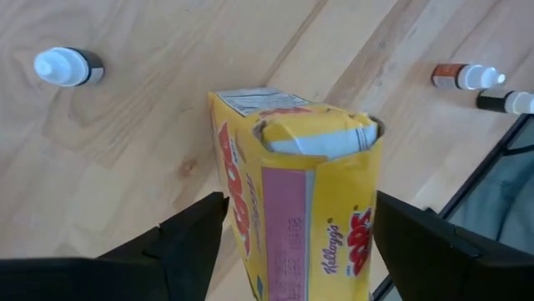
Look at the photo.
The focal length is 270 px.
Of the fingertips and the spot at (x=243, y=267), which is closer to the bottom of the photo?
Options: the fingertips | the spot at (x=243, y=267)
the spot at (x=243, y=267)
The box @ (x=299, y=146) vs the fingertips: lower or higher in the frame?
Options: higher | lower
higher
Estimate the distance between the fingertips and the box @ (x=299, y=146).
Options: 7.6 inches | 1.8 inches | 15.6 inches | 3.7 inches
1.8 inches
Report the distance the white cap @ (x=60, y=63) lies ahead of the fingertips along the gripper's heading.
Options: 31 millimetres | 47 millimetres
31 millimetres
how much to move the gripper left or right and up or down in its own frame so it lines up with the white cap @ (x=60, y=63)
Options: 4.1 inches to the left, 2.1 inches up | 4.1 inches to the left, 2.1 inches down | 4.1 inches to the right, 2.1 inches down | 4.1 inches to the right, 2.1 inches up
4.1 inches to the left, 2.1 inches up
